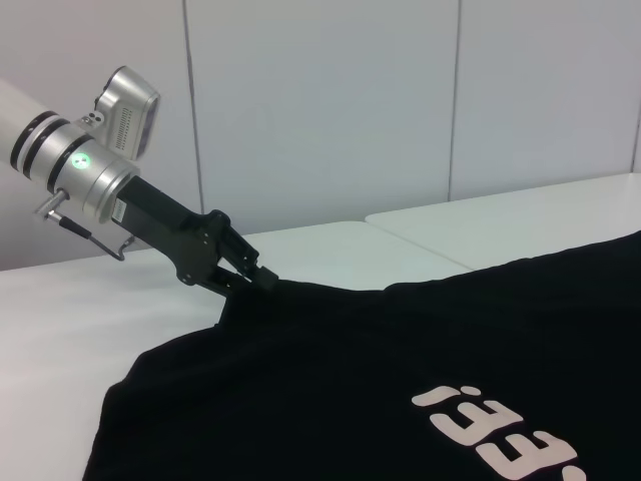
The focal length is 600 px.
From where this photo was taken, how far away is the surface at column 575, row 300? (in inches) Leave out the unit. 22.7
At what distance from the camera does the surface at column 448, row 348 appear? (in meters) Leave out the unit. 0.485
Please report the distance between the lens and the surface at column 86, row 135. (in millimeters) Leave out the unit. 539
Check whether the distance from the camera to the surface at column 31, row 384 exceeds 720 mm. no
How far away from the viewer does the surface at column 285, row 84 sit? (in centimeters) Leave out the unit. 83.9
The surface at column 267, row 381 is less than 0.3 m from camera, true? no
